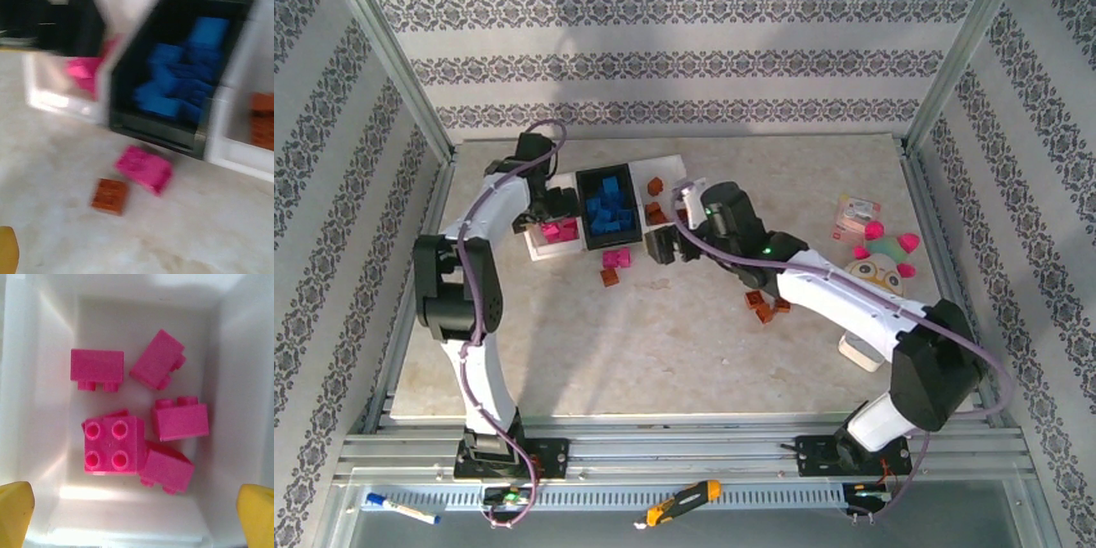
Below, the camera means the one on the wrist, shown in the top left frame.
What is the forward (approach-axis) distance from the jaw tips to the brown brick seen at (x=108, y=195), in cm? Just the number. 18.3
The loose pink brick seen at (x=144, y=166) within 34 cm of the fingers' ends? yes
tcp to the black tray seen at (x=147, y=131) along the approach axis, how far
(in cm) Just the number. 22.1
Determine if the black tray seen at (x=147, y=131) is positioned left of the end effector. yes
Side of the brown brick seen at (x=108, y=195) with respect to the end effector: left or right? left
